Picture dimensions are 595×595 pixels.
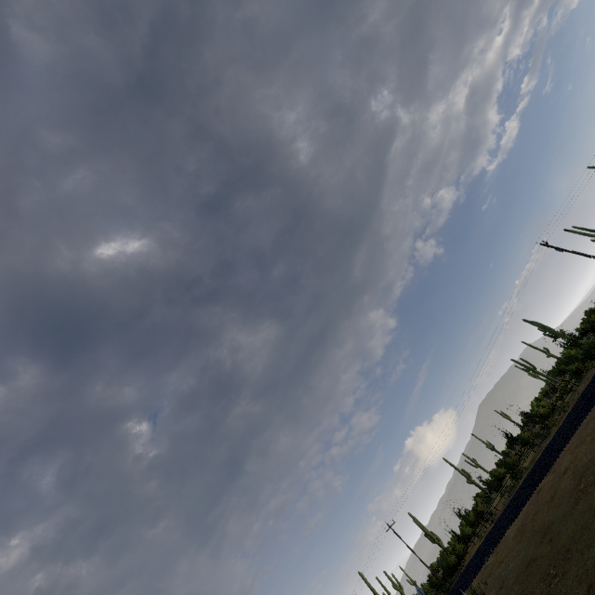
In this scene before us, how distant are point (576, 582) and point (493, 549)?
16559mm

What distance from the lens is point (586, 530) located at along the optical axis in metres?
10.2

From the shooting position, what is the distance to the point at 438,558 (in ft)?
228

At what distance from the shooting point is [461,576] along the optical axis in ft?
92.9

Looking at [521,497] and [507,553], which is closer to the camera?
[507,553]

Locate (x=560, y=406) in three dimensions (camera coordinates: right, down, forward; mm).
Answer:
(23905, 9943, 27078)

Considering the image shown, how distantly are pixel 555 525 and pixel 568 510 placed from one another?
44.8 inches

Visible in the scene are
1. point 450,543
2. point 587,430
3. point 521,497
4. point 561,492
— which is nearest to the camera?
point 561,492

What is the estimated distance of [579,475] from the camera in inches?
538

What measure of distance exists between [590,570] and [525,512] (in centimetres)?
1331

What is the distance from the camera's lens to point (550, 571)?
1092cm

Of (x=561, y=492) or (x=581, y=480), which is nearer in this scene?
(x=581, y=480)

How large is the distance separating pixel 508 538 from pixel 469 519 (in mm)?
28476

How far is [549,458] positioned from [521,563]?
9420 mm

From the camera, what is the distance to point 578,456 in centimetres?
1528

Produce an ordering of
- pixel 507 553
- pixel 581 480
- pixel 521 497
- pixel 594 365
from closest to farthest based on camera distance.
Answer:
pixel 581 480, pixel 507 553, pixel 521 497, pixel 594 365

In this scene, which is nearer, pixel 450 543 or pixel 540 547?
pixel 540 547

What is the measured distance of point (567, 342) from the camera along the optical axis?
48.8 m

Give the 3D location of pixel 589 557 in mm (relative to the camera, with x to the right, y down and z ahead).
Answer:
(8799, 7820, 8953)

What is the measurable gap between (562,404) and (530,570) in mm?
19707

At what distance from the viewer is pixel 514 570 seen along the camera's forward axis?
14.9 m

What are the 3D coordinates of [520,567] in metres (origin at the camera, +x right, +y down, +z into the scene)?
(10.72, 13.01, 14.33)

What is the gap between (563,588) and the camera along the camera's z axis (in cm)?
938
